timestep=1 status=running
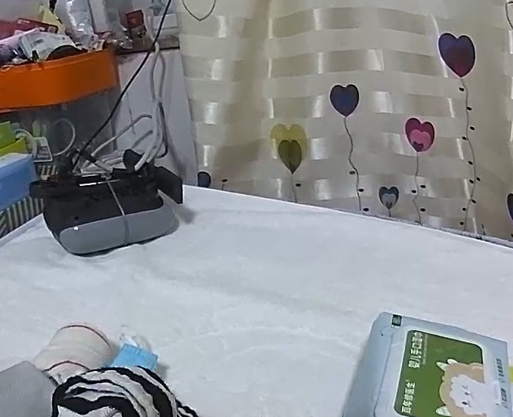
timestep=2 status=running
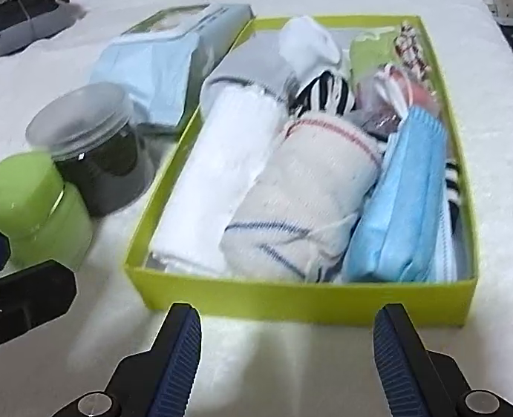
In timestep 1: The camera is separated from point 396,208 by 70 centimeters.
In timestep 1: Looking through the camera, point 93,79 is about 78 centimeters away.
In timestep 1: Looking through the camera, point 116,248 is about 48 centimeters away.
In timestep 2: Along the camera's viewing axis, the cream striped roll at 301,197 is 17 centimeters out.
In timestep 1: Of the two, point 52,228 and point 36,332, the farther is point 52,228.
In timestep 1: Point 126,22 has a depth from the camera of 84 centimeters.
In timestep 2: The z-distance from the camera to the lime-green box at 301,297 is 18 centimeters.
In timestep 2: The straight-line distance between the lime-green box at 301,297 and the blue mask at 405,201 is 6 centimeters.
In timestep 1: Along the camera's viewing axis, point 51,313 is 37 centimeters out.
